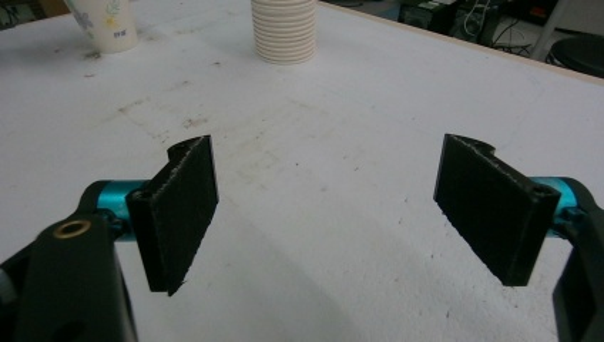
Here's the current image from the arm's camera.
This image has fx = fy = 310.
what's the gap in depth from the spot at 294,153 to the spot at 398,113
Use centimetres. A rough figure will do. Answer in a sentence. The additional distance from the camera to the spot at 398,113, beyond the spot at 294,153, is 4 centimeters.
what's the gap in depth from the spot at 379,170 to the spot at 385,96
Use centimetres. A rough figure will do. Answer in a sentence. The additional distance from the camera to the spot at 385,96, beyond the spot at 379,170, is 7 centimeters.
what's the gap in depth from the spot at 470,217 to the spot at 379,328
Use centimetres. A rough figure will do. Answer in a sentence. The additional distance from the camera to the spot at 379,328, beyond the spot at 470,217, is 6 centimeters.
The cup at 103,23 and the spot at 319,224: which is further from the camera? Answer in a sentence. From the camera's viewpoint, the farther of the cup at 103,23 and the spot at 319,224 is the cup at 103,23.
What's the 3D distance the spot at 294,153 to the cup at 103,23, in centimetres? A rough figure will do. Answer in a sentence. The actual distance between the spot at 294,153 and the cup at 103,23 is close to 29 centimeters.
